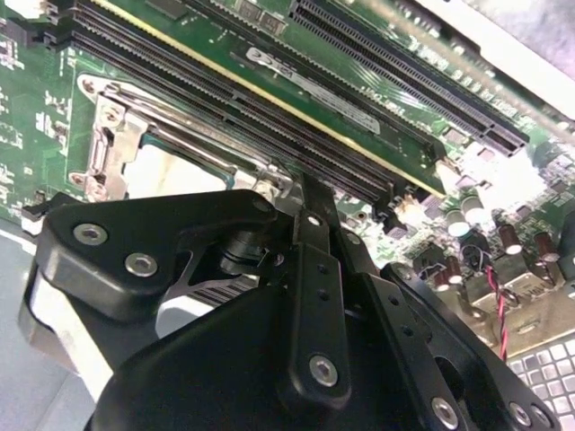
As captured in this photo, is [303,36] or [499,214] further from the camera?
[499,214]

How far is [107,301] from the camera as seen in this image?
0.224ft

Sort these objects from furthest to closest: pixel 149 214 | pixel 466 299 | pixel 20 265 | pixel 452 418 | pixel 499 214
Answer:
pixel 20 265
pixel 466 299
pixel 499 214
pixel 149 214
pixel 452 418

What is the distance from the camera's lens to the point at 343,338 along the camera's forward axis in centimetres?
7.4

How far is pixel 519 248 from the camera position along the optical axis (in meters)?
0.15

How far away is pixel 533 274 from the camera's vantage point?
15.2 centimetres

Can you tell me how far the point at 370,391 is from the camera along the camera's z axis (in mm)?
72

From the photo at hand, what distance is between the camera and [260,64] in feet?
0.35

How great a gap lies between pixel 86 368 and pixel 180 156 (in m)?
0.10

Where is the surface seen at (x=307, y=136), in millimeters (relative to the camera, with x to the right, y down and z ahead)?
(8, -30, 139)

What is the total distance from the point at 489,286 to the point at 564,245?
0.117ft

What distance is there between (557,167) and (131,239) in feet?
0.50

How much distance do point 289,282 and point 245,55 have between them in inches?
2.65

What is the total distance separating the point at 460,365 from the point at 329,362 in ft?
0.17

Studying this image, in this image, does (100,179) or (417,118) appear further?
(100,179)

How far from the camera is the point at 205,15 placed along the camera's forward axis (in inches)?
4.36

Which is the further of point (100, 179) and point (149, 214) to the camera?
point (100, 179)

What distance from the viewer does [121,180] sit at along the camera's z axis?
0.17m

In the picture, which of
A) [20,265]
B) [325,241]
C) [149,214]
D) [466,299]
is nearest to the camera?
[149,214]

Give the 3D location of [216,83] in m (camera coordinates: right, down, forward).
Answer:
(-0.025, -0.048, 0.131)

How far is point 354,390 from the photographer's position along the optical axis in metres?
0.07

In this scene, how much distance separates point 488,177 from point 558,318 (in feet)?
0.22

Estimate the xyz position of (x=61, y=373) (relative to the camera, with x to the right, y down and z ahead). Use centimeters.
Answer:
(-11.6, 8.3, 18.1)
